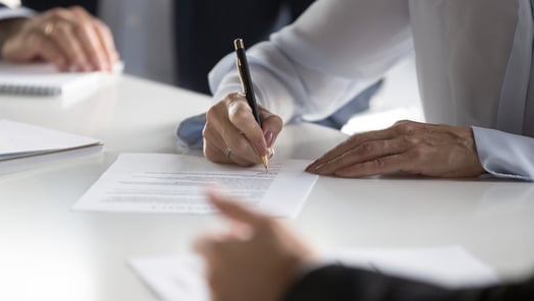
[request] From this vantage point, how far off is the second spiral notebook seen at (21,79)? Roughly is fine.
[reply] 1.6 m, roughly.
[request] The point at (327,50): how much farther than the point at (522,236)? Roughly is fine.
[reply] That's about 0.4 m.
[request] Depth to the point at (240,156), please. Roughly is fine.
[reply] 1.2 m from the camera.
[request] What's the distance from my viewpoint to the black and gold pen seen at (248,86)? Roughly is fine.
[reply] It's roughly 1.3 m from the lens.
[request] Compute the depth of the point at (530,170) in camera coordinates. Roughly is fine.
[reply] 1.2 m.
